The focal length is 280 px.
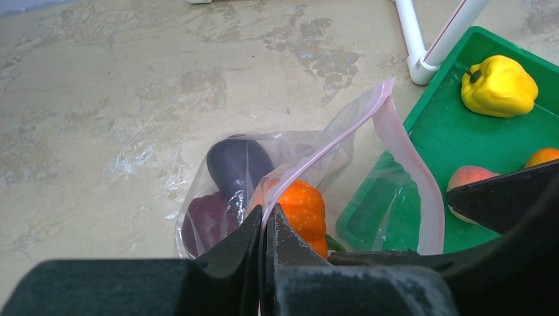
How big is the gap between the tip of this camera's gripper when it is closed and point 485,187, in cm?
11.5

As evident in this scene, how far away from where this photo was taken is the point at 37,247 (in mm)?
378

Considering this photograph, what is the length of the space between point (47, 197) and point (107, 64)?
228 millimetres

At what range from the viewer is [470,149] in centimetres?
41.2

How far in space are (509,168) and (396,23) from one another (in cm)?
29.4

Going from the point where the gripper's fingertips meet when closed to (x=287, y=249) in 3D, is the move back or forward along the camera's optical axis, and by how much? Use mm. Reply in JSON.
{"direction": "back", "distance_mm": 63}

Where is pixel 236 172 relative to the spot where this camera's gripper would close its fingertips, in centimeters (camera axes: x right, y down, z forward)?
(-4.7, -1.1, 17.8)

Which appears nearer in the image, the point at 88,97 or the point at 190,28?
the point at 88,97

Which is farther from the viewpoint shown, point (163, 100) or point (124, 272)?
point (163, 100)

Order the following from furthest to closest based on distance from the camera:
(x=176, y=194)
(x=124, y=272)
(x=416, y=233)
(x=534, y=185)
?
(x=176, y=194) > (x=416, y=233) > (x=534, y=185) > (x=124, y=272)

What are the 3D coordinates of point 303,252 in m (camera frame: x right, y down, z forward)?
(0.006, 0.027, 0.083)

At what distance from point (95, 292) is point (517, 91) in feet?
1.615

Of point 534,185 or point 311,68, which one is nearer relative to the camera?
point 534,185

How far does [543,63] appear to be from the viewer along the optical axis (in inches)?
15.19

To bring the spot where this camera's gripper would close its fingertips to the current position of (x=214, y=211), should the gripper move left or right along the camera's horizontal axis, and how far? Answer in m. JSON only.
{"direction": "left", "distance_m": 0.070}

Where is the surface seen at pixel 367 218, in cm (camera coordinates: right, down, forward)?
(11.1, 7.8, 37.6)

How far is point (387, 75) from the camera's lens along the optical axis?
0.455m

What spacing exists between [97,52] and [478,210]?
57.2cm

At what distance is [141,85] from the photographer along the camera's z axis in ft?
1.493

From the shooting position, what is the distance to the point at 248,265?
71 millimetres

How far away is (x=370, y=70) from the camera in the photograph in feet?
1.506

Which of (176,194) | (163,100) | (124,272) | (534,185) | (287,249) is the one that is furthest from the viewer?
(163,100)

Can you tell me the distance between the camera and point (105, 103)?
0.445 metres

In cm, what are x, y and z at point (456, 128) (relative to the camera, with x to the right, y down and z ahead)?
(25.9, -4.9, 42.2)

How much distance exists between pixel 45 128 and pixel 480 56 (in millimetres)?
678

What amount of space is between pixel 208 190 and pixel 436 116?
1.162 feet

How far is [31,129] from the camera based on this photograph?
17.01 inches
